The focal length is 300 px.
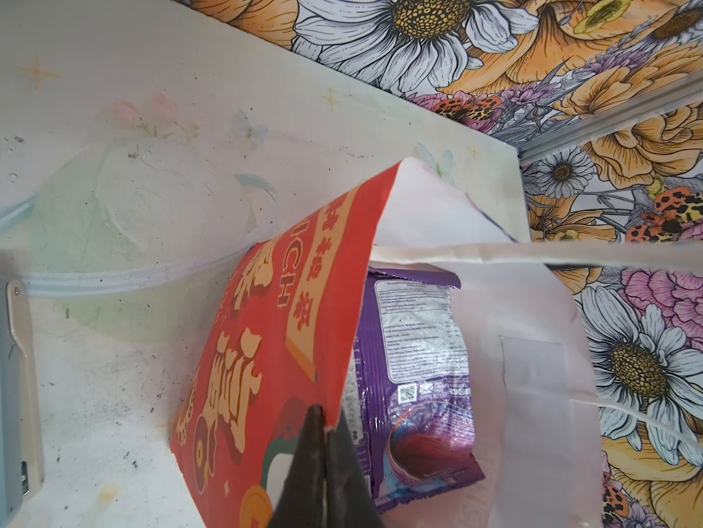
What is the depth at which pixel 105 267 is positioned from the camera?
0.25 m

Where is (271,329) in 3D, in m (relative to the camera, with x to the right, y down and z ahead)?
(-0.036, 0.026, 0.128)

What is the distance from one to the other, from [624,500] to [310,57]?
3.538 ft

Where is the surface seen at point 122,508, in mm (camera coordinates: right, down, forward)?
(-196, 195, 243)

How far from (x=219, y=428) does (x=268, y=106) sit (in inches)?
13.99

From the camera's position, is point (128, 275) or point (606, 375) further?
point (606, 375)

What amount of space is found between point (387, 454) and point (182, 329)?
0.22 meters

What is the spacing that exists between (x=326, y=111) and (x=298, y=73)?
6.1 centimetres

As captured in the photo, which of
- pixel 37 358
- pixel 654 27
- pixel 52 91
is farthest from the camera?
pixel 654 27

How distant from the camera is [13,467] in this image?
174 millimetres

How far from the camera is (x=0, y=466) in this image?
16.4 centimetres

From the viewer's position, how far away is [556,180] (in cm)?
81.3

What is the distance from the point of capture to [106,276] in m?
0.25

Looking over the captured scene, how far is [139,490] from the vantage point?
0.823 feet

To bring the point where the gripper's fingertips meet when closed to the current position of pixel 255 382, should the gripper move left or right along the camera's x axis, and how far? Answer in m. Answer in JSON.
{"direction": "left", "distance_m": 0.033}

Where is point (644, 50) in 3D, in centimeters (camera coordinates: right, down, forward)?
(48.8, -33.5, 53.0)

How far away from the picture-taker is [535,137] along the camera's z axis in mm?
809

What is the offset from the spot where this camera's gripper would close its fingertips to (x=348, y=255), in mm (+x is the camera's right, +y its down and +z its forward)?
(8, -51, 1)

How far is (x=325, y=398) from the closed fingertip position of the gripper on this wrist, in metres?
0.01

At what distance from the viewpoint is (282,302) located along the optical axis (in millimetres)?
126

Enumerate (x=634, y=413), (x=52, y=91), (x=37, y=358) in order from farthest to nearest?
(x=634, y=413)
(x=52, y=91)
(x=37, y=358)

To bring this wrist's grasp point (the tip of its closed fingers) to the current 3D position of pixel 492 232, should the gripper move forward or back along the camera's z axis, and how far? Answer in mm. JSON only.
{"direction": "forward", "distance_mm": 53}

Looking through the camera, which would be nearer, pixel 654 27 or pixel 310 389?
pixel 310 389

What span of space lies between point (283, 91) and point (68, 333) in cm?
34.9

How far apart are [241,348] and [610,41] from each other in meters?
0.69

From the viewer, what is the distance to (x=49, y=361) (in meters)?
0.22
